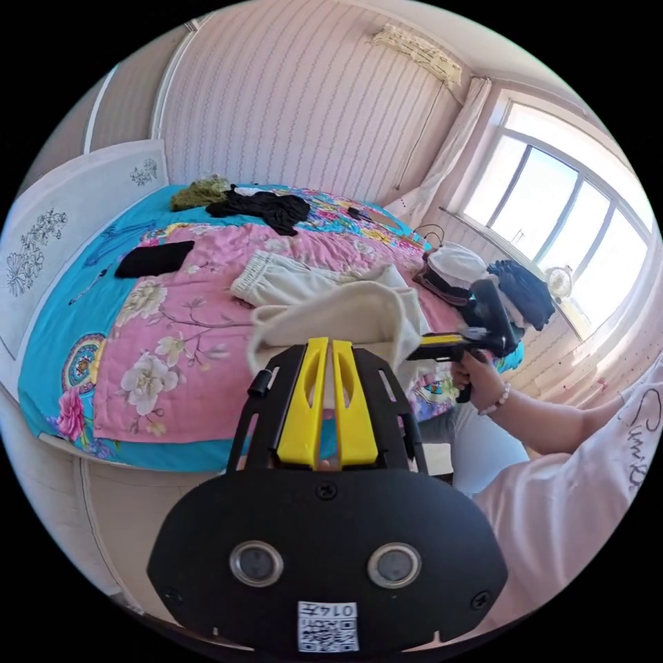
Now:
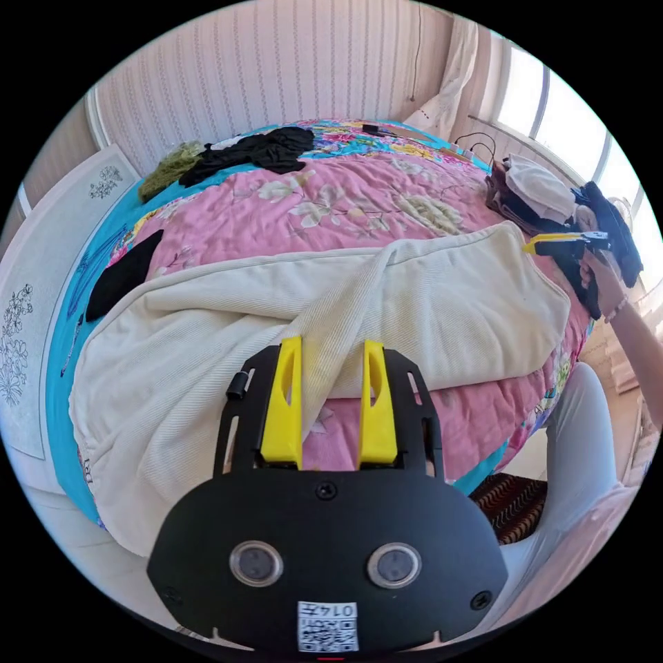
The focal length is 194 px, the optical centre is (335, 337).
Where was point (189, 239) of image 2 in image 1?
[217, 256]
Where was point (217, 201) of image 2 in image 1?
[237, 239]
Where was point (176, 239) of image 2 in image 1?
[207, 252]
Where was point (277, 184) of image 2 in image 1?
[277, 241]
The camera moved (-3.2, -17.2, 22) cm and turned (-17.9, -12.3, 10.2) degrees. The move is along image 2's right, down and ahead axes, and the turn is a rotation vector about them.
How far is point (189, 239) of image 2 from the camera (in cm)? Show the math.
Match in image 1: (217, 256)
Lens distortion: too large to triangulate
Depth ≈ 31.2 cm
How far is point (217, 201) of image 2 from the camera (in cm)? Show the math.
Match in image 1: (237, 239)
Lens distortion: too large to triangulate
Depth ≈ 37.3 cm
